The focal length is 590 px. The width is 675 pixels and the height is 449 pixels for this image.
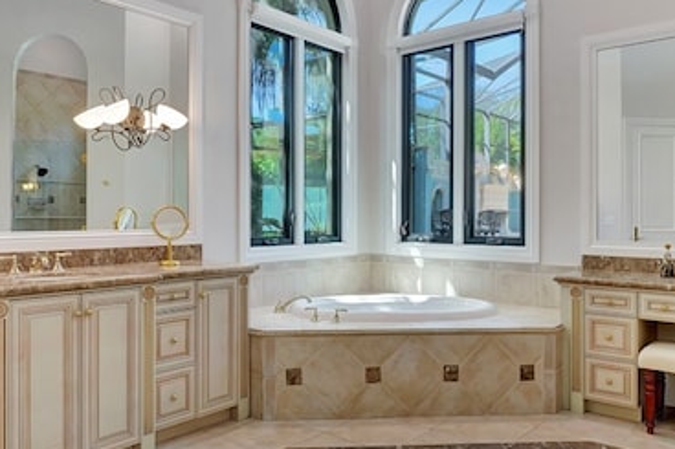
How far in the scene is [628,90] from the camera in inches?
152

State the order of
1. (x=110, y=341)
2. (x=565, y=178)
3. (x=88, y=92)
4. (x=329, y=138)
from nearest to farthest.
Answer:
(x=110, y=341) < (x=88, y=92) < (x=565, y=178) < (x=329, y=138)

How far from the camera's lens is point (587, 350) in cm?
352

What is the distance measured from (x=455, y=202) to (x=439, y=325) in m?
1.39

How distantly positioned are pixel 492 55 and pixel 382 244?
1724 mm

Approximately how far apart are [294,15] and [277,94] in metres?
0.64

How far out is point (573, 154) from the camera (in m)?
4.04

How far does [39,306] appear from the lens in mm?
2425

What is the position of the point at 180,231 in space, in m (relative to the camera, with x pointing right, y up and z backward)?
(-0.96, -0.05, -3.60)

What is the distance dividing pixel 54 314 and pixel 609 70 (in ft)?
11.8

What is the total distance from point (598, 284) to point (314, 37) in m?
2.74

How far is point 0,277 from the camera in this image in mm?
2619

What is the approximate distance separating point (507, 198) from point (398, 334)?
1566 mm

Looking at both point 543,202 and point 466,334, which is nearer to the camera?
point 466,334

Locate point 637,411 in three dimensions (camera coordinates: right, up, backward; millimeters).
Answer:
(1697, -1061, -3390)

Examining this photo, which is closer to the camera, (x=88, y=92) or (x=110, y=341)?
(x=110, y=341)

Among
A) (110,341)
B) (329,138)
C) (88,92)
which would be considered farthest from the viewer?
(329,138)

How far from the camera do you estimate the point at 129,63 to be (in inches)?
135

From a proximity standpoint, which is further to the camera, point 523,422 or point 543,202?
point 543,202

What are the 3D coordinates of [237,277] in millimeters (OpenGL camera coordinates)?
(-570, -303, -3341)

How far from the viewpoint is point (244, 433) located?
3.19 meters

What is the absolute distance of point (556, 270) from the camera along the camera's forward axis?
13.4 ft

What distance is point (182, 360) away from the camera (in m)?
3.07
